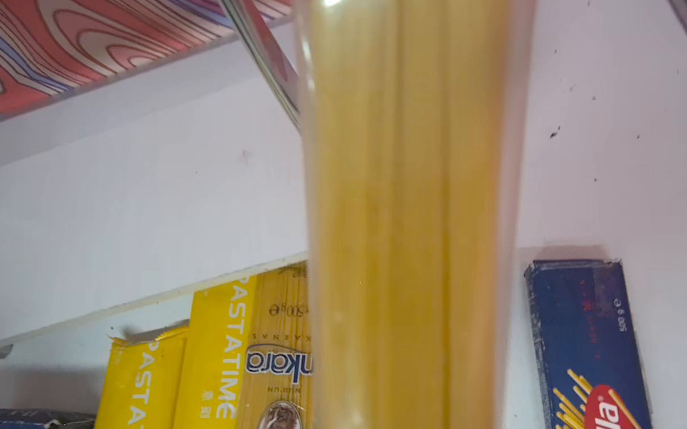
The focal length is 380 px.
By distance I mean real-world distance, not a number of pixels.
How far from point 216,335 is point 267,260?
0.310ft

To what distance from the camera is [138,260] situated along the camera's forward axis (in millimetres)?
386

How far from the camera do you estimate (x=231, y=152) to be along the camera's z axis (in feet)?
1.312

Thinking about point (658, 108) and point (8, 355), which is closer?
point (658, 108)

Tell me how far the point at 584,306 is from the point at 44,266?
0.505 metres

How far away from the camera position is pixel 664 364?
0.879 ft

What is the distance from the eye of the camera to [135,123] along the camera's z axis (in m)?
0.457

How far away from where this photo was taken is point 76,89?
65.4 cm

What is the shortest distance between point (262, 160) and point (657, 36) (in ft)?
1.381

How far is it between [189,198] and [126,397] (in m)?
0.185

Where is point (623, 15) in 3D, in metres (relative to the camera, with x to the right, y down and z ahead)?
(0.302, -0.201, 0.393)

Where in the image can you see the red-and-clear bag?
(399, 204)

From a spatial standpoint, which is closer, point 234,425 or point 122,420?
point 234,425

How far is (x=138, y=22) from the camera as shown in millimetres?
580

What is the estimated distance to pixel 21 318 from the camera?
0.404 meters

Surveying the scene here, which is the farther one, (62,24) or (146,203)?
(62,24)

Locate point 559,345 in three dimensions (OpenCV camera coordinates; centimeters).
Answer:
(16.6, 9.5, 26.8)

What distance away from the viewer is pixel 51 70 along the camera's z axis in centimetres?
63.3
